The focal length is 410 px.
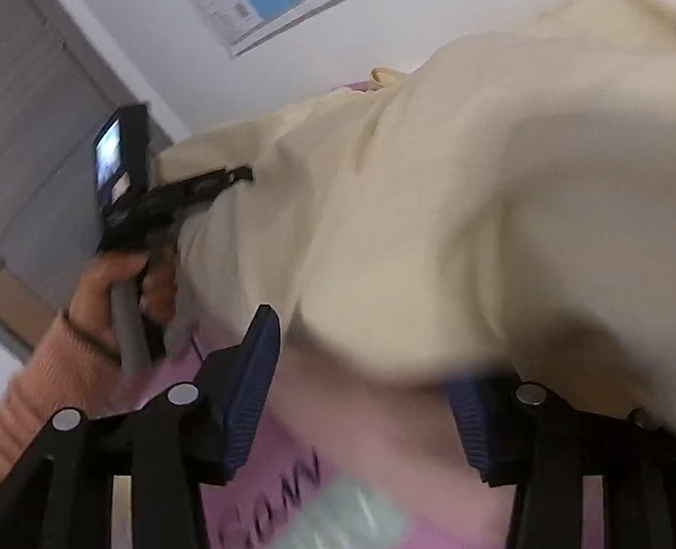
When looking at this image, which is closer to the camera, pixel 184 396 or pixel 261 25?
pixel 184 396

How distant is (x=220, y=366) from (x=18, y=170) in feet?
4.370

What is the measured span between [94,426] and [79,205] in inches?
49.29

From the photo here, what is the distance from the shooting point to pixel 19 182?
968mm

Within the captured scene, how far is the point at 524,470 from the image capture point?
0.064m

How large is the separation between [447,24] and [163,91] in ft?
3.137

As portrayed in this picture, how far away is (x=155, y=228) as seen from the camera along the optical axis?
0.287m

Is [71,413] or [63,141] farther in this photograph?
[63,141]

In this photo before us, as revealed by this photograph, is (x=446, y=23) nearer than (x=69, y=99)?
Yes

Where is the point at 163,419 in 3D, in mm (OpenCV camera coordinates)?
(-35, 30, 73)

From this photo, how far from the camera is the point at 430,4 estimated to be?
0.270 meters

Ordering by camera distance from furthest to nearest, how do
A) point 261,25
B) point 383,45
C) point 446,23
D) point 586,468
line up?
point 261,25 > point 383,45 > point 446,23 > point 586,468

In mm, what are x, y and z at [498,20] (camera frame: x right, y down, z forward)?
(118, -185, 243)

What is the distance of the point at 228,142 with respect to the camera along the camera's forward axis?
0.289 m

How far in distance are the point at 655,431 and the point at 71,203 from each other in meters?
1.341

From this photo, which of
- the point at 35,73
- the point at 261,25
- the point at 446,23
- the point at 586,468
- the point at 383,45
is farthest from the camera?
the point at 35,73

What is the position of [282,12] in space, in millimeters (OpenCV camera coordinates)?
(-67, -295, 396)

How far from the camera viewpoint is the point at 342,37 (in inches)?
14.88

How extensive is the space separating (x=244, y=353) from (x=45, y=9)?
1402 mm

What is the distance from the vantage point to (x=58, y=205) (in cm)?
103.3

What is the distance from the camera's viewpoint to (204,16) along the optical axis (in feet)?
1.657

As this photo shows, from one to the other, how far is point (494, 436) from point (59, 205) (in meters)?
1.325

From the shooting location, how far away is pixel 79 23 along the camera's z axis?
876 mm
